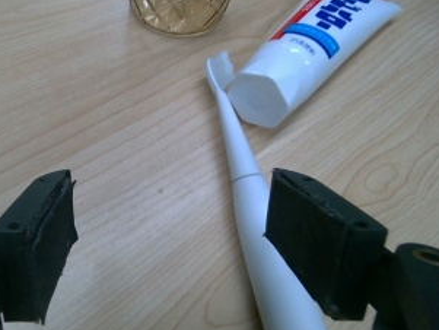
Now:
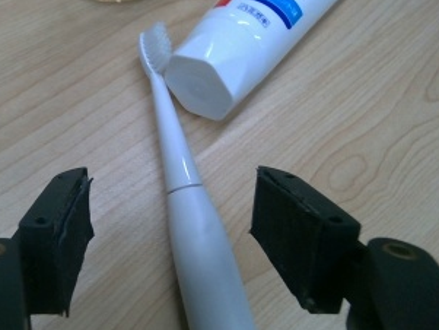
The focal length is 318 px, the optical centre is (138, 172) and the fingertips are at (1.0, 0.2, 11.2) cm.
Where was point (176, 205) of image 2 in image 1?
[240, 192]
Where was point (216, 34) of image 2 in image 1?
[274, 58]
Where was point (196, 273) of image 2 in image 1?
[259, 250]
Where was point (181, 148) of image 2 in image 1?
[244, 146]
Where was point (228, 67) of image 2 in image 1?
[285, 83]
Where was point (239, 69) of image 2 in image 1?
[294, 85]
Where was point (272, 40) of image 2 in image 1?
[316, 66]
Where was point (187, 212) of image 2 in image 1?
[249, 198]
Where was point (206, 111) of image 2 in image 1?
[261, 120]
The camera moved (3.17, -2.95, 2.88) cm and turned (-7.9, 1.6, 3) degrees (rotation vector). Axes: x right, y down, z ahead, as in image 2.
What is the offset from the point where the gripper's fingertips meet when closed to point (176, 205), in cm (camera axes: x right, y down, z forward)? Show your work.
In image 1: (240, 192)
Lens distortion: small
Corrected for the turn = (240, 192) rotated by (7.9, -1.6, -3) degrees = (230, 143)
Shift in y = 143 - 205 = -62 px
Pixels from centre = 143 - 172 = -29 px
Depth = (focal length * move down - pixels from centre * move ahead) / shift = (318 * (-2.95) - (-29) * 2.88) / (-62) = (-938.1 - (-83.52)) / (-62) = -854.58 / (-62) = 13.8 cm
Right of the camera = (x - centre x) * depth / focal length = (176 - 138) * 13.8 / 318 = 1.6 cm
Down from the camera = (y - centre y) * depth / focal length = (205 - 172) * 13.8 / 318 = 1.4 cm
Offset = (right, down, depth) - fingertips = (1.6, 1.4, 13.8) - (1.0, 0.2, 11.2) = (0.6, 1.2, 2.6) cm
Would closing now pinch that exact spot? no
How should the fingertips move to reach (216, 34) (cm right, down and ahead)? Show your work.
In image 1: (274, 58)
Lens distortion: small
Corrected for the turn = (274, 58) rotated by (7.9, -1.6, -3) degrees = (264, 0)
Shift in x = 264 - 216 = 48 px
Pixels from centre = 264 - 138 = 126 px
Depth = (focal length * move right - pixels from centre * move ahead) / shift = (318 * 3.17 - 126 * 2.88) / 48 = (1008.06 - 362.88) / 48 = 645.18 / 48 = 13.4 cm
Right of the camera = (x - centre x) * depth / focal length = (216 - 138) * 13.4 / 318 = 3.3 cm
Down from the camera = (y - centre y) * depth / focal length = (34 - 172) * 13.4 / 318 = -5.8 cm
Offset = (right, down, depth) - fingertips = (3.3, -5.8, 13.4) - (1.0, 0.2, 11.2) = (2.3, -6.0, 2.2) cm
Would closing now pinch that exact spot? no
